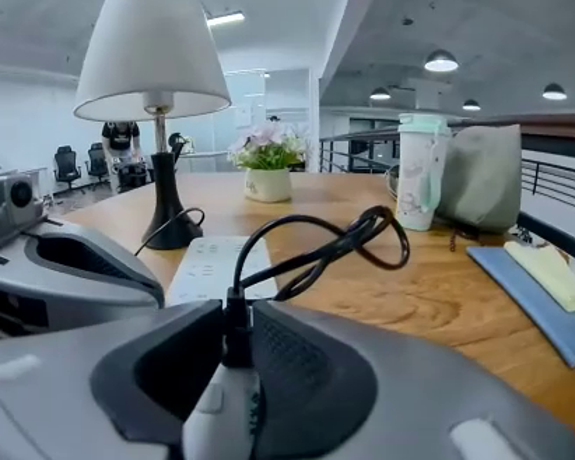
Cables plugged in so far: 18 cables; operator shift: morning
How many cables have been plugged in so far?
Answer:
So far, 18 cables have been plugged in.
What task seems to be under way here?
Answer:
Handling or plugging in a cable
Tell me if point 357,202 is farther away than point 70,67. Reply YES or NO.
Answer:
NO
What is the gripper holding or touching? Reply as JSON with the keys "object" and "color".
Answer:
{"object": "cable connector", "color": "black"}
Can you tell how far the black plug at 234,330 is from the camera? Round it.
Answer:
0.1 m
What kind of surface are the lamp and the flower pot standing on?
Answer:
A wooden table
